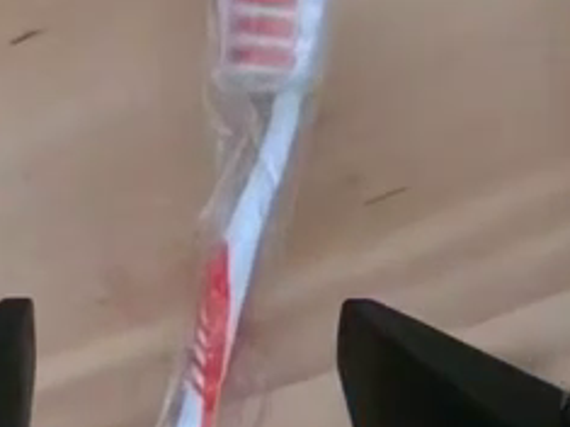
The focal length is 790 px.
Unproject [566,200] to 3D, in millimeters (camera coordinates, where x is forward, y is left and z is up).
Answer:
(175, -56, 3)

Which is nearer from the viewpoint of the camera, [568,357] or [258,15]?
[258,15]

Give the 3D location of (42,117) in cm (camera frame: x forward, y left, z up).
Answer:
(16.4, 5.2, 2.1)

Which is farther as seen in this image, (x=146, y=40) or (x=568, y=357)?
(x=568, y=357)

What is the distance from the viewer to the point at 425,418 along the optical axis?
0.086m

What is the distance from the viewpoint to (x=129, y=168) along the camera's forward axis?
0.168 m

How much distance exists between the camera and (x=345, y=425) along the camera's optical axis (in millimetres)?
183

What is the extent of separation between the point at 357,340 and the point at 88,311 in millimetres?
90

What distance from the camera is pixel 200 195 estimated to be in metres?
0.170

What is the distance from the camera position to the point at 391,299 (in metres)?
0.178

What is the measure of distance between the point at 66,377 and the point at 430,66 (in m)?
0.105

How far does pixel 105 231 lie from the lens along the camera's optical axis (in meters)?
0.170

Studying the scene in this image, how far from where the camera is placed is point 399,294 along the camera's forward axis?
178 mm

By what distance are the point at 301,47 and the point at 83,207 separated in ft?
0.189

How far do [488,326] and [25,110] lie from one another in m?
0.110

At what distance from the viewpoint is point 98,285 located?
173 millimetres

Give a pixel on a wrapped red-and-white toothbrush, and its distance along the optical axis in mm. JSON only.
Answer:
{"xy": [231, 246], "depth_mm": 173}
